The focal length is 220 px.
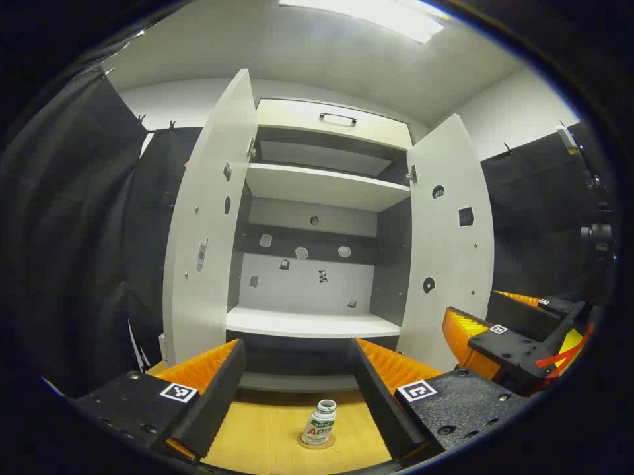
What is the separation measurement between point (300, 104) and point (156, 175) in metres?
0.84

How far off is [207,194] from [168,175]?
2.890 feet

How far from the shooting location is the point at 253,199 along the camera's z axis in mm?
761

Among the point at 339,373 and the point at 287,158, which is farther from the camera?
the point at 287,158

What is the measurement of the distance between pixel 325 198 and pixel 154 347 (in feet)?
3.73

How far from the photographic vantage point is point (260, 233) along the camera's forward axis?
74.4 cm

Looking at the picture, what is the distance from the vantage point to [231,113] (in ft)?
0.97

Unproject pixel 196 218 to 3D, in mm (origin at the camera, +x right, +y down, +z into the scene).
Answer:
(-161, -31, 250)

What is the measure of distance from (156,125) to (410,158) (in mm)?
1529

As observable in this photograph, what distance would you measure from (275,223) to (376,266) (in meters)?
0.42

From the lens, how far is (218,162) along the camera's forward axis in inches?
11.76

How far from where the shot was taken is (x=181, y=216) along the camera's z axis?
21.0 cm

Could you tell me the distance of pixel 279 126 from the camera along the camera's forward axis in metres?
0.55

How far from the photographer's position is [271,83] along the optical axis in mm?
1641

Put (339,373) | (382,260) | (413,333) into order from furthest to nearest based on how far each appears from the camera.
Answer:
(382,260) → (339,373) → (413,333)

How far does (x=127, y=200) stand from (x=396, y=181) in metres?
1.20

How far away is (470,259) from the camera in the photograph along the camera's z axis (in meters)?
0.33

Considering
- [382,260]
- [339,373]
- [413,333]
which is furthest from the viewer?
[382,260]

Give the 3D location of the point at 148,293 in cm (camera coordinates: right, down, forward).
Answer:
(-78.0, 30.1, 72.4)

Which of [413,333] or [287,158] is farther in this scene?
[287,158]

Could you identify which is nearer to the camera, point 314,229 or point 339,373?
point 339,373

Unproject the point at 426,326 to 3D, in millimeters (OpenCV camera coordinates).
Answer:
(256, 228, 400)

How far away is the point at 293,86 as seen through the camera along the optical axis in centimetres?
167.3
